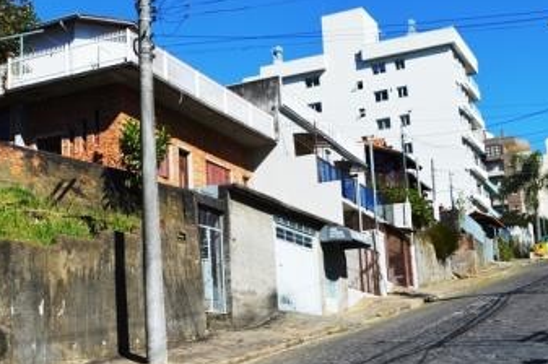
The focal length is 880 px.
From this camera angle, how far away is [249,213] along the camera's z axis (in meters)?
26.2

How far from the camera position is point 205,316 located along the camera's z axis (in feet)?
72.1

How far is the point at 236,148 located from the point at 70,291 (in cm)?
2130

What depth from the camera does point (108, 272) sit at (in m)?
17.8

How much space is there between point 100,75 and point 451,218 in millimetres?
33783

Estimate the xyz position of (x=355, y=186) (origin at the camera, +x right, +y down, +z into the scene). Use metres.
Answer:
(3.64, 0.19, 40.45)

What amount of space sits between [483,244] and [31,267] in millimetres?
58927

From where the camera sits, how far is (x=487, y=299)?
1131 inches

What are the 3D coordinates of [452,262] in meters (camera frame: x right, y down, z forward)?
(10.85, 4.92, 55.14)

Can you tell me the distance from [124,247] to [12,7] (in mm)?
20821

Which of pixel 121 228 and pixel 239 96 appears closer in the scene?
pixel 121 228

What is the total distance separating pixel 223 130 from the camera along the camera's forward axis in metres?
35.3

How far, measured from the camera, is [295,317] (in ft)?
88.1

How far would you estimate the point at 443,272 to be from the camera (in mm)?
52078

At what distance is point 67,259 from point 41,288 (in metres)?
1.14

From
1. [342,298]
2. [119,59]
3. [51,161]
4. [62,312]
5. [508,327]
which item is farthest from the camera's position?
[342,298]

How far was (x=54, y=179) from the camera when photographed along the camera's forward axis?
23.6 m

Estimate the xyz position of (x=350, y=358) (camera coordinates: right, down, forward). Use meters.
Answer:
(1.39, 3.24, 16.37)

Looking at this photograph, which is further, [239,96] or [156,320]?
[239,96]

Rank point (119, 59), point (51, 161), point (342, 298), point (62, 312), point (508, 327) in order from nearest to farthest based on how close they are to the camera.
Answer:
point (62, 312), point (508, 327), point (51, 161), point (119, 59), point (342, 298)

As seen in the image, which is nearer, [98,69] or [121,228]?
[121,228]

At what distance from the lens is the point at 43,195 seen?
23.3 m

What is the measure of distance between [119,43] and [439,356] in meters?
17.1
